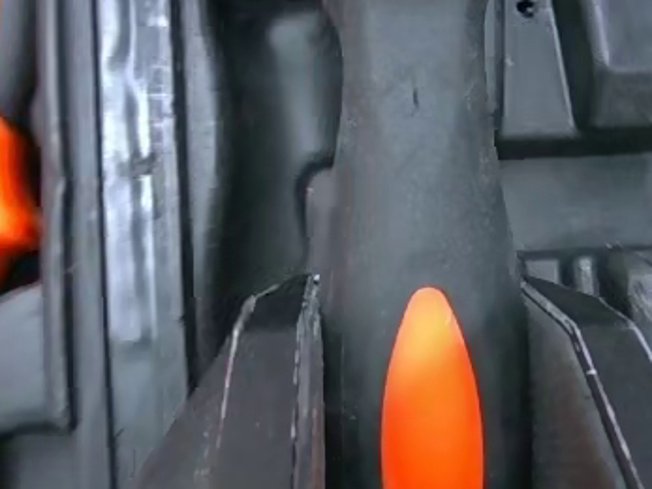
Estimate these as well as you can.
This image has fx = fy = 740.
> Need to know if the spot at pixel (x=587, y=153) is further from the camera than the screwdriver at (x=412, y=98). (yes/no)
yes
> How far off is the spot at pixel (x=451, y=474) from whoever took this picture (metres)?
Maybe 0.076 m.
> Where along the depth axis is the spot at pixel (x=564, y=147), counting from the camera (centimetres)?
Its depth is about 12.9 cm.
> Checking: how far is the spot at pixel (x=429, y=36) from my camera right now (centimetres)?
The depth is 8.7 cm.
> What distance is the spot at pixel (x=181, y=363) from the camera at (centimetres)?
The camera is 10.0 cm from the spot at pixel (x=181, y=363).
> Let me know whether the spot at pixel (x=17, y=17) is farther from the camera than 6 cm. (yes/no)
yes
